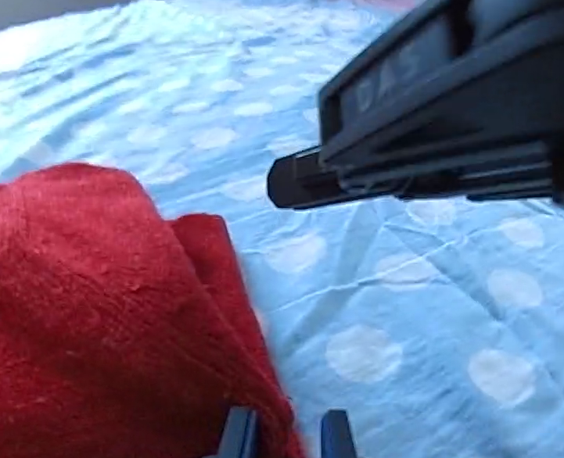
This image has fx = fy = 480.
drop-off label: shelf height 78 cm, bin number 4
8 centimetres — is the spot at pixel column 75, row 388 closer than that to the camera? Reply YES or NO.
NO.
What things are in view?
Red cloth, dotted blue sheet, black mechanical part, gripper tips.
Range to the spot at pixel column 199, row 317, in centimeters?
13.7 centimetres.
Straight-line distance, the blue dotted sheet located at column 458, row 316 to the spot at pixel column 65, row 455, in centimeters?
18.0 centimetres.
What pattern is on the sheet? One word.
Dots
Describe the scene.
A folded red cloth lies on a light blue sheet with white dots. A black mechanical part reaches in from the upper right. Two dark gripper tips show at the bottom edge.
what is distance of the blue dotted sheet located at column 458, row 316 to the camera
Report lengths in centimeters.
21.4 centimetres.
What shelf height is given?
The shelf height given is 78 cm.
